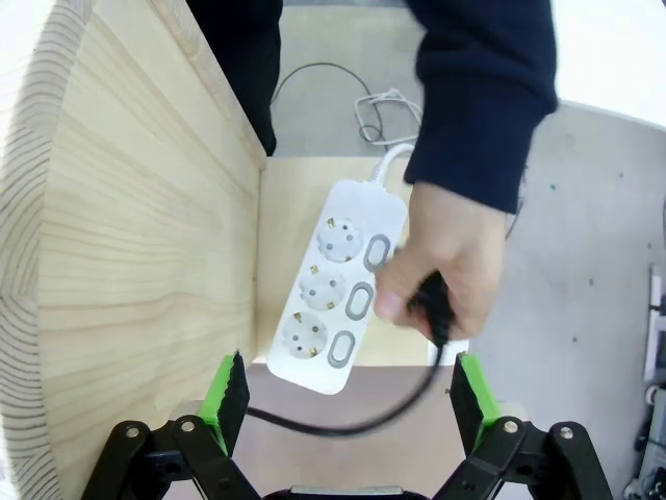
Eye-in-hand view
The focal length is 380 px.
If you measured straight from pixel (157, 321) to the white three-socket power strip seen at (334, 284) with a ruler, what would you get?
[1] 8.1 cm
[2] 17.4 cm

2

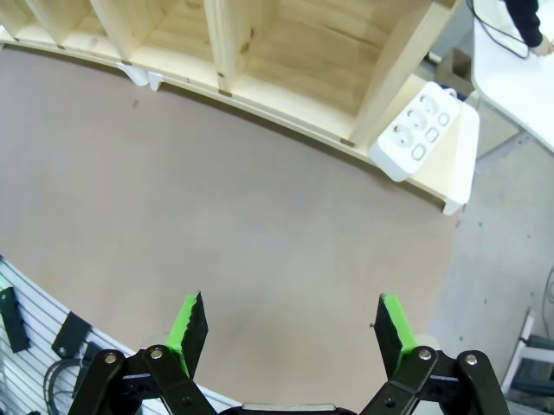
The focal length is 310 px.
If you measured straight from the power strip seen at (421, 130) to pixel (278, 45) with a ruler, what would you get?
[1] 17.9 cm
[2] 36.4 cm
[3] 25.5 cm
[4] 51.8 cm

3

